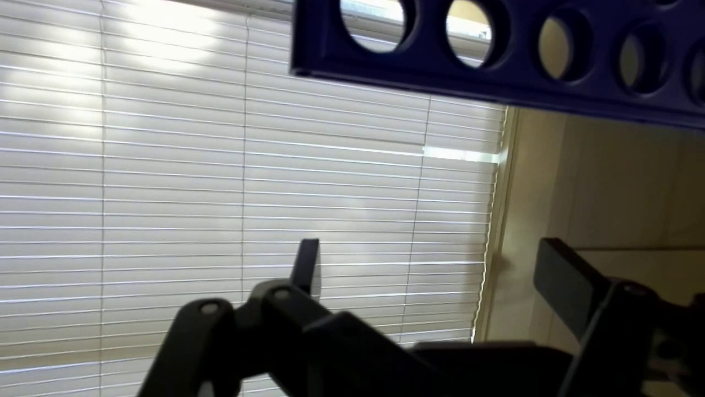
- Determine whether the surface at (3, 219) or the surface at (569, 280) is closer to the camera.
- the surface at (569, 280)
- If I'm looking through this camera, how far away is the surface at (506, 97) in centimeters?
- about 16.7 centimetres
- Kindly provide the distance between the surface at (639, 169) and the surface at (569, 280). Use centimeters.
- about 99.5 centimetres
